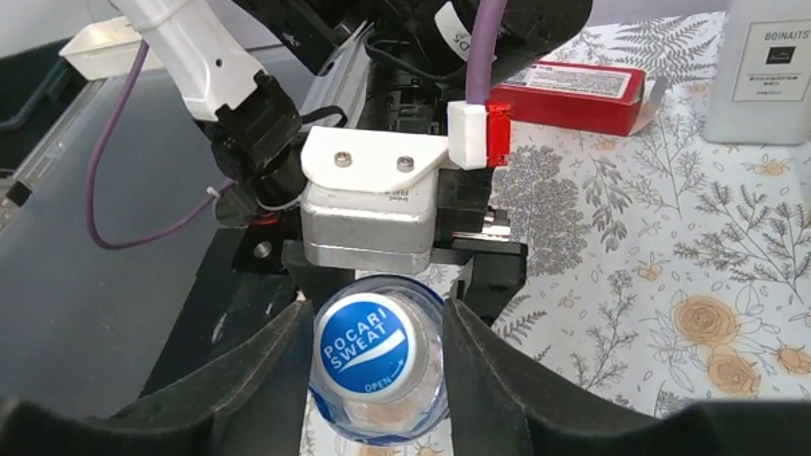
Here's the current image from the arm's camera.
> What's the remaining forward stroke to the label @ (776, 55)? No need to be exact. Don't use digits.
two hundred sixty-eight millimetres
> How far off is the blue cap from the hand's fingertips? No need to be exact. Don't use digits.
ten millimetres
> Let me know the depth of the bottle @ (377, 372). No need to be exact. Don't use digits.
one hundred forty millimetres
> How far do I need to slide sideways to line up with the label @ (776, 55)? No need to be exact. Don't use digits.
two hundred eighty-seven millimetres right
